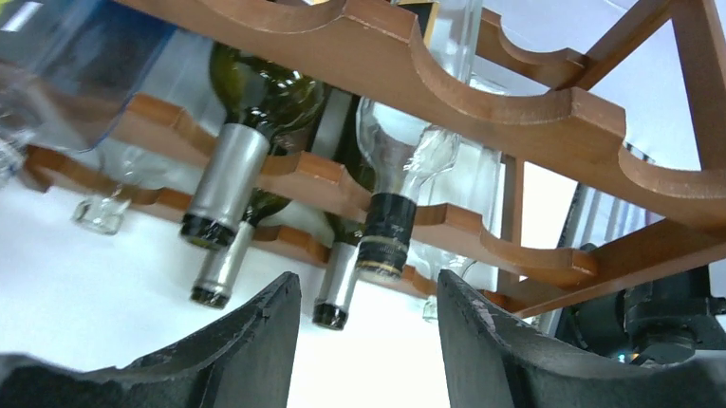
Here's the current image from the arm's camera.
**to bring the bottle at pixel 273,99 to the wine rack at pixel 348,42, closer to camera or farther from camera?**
closer

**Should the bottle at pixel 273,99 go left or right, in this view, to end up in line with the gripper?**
right

